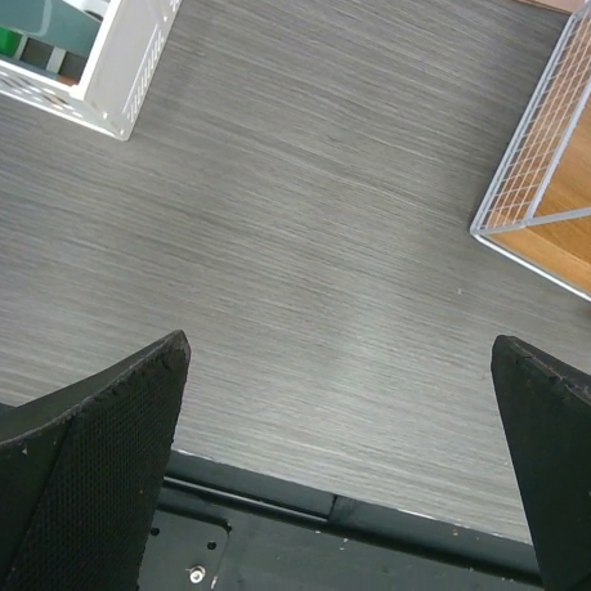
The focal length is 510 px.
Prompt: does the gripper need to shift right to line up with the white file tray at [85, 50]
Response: no

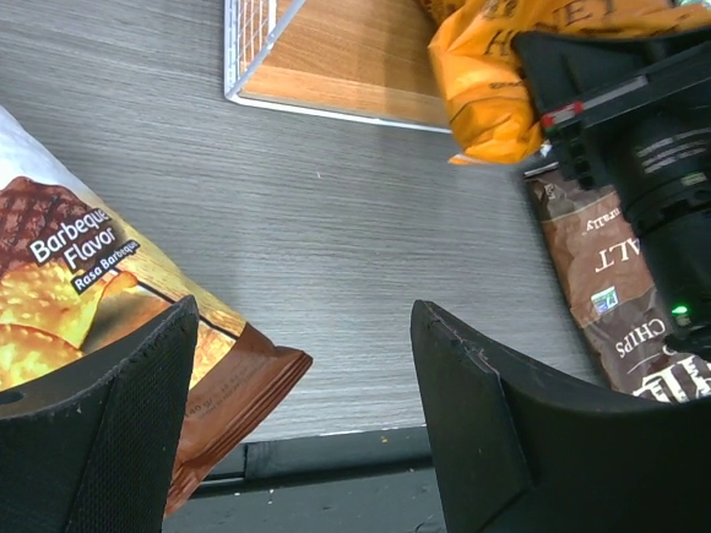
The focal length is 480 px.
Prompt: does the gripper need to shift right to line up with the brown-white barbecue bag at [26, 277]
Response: no

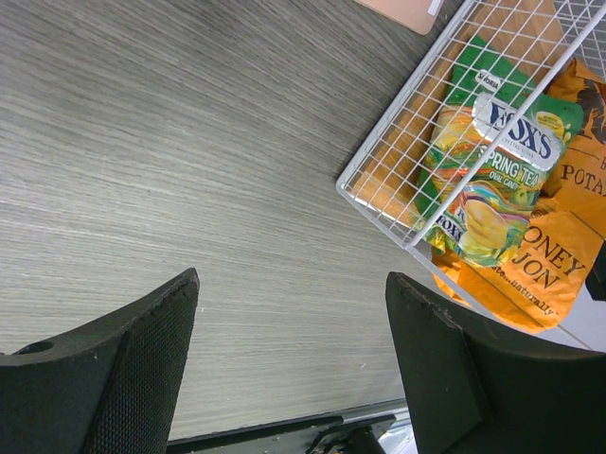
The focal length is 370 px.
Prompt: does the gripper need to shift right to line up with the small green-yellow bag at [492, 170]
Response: yes

